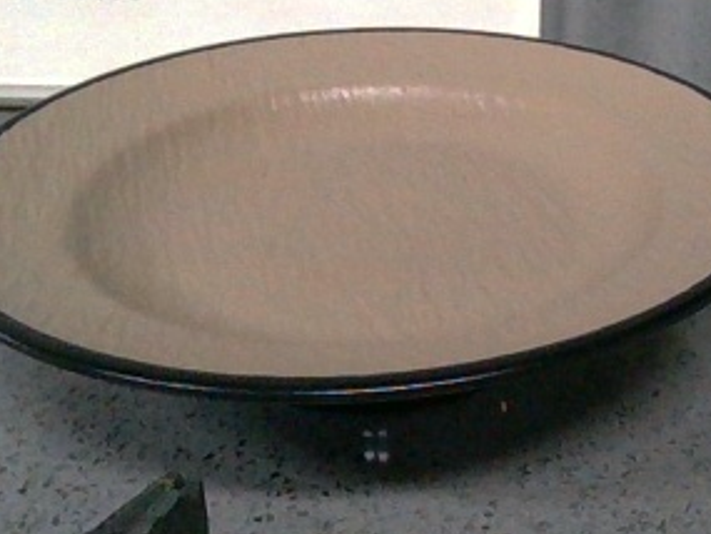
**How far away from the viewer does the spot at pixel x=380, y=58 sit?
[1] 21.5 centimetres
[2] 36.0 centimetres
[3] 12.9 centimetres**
2

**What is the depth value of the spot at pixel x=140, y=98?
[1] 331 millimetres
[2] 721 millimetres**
1

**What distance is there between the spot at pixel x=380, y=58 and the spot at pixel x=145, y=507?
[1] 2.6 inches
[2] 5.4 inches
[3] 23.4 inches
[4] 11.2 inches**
4

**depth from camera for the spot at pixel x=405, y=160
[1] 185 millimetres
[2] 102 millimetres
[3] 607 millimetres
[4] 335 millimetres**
4

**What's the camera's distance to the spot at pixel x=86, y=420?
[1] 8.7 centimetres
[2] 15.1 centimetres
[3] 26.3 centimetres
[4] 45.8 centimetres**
3

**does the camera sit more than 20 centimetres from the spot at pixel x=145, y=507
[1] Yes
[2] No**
2

